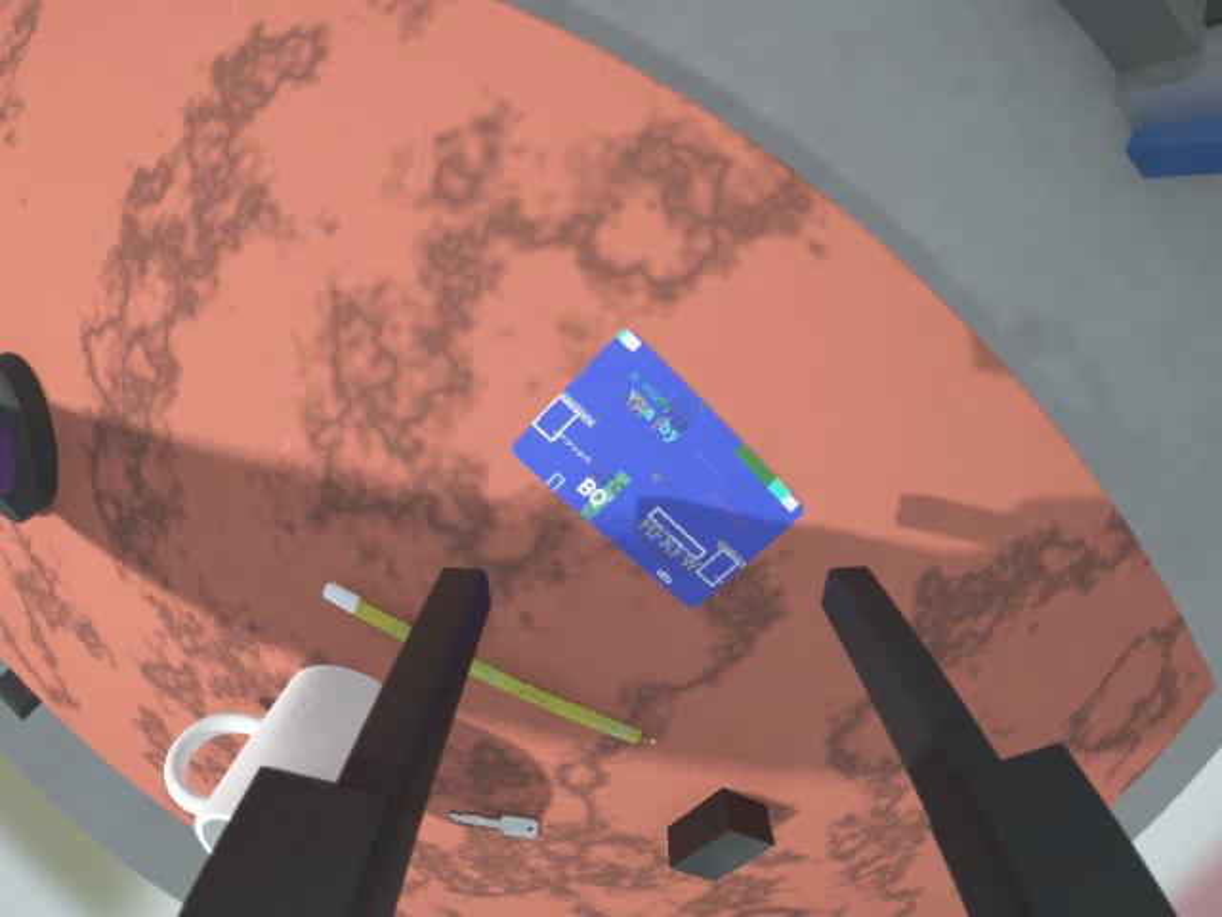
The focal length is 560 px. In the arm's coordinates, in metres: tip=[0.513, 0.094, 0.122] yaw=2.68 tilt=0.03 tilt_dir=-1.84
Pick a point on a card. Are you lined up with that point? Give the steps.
Card: pixel (657, 470)
Spot straight below the gripper: (647, 486)
Error right in the picture ≈ 0.004 m
Error up in the picture ≈ 0.006 m
Picture right, in the arm's axes = (cos(yaw), sin(yaw)) = (cos(2.68), sin(2.68)) = (-0.895, 0.445)
Picture up, in the arm's axes = (-sin(yaw), cos(yaw)) = (-0.445, -0.895)
Move = error right × picture right + error up × picture up = 0.004 × (-0.895, 0.445) + 0.006 × (-0.445, -0.895) = (-0.006, -0.004) m
Goal = tip + move = (0.513, 0.094) + (-0.006, -0.004) = (0.507, 0.090) m
Length of the move = √((-0.006)² + (-0.004)²) = 0.007 m
Lined up (within 0.02 m)? 0.007 < 0.02, so yes
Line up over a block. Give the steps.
Block: pixel (718, 835)
Spot straight below the gripper: (647, 486)
Error right in the picture ≈ 0.037 m
Error up in the picture ≈ -0.156 m
Picture right, in the arm's axes = (cos(yaw), sin(yaw)) = (cos(2.68), sin(2.68)) = (-0.895, 0.445)
Picture up, in the arm's axes = (-sin(yaw), cos(yaw)) = (-0.445, -0.895)
Move = error right × picture right + error up × picture up = 0.037 × (-0.895, 0.445) + (-0.156) × (-0.445, -0.895) = (0.036, 0.156) m
Goal = tip + move = (0.513, 0.094) + (0.036, 0.156) = (0.549, 0.250) m
Length of the move = √(0.036² + 0.156²) = 0.160 m
Lined up before moving (within 0.02 m)? 0.160 ≥ 0.02, so no
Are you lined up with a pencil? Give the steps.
Pencil: pixel (489, 671)
Spot straight below the gripper: (647, 486)
Error right in the picture ≈ -0.057 m
Error up in the picture ≈ -0.074 m
Picture right, in the arm's axes = (cos(yaw), sin(yaw)) = (cos(2.68), sin(2.68)) = (-0.895, 0.445)
Picture up, in the arm's axes = (-sin(yaw), cos(yaw)) = (-0.445, -0.895)
Move = error right × picture right + error up × picture up = -0.057 × (-0.895, 0.445) + (-0.074) × (-0.445, -0.895) = (0.084, 0.041) m
Goal = tip + move = (0.513, 0.094) + (0.084, 0.041) = (0.597, 0.135) m
Length of the move = √(0.084² + 0.041²) = 0.093 m
Lined up (within 0.02 m)? 0.093 ≥ 0.02, so no
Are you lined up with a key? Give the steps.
Key: pixel (505, 822)
Spot straight below the gripper: (647, 486)
Error right in the picture ≈ -0.063 m
Error up in the picture ≈ -0.179 m
Picture right, in the arm's axes = (cos(yaw), sin(yaw)) = (cos(2.68), sin(2.68)) = (-0.895, 0.445)
Picture up, in the arm's axes = (-sin(yaw), cos(yaw)) = (-0.445, -0.895)
Move = error right × picture right + error up × picture up = -0.063 × (-0.895, 0.445) + (-0.179) × (-0.445, -0.895) = (0.136, 0.132) m
Goal = tip + move = (0.513, 0.094) + (0.136, 0.132) = (0.649, 0.226) m
Length of the move = √(0.136² + 0.132²) = 0.190 m
Lined up (within 0.02 m)? 0.190 ≥ 0.02, so no
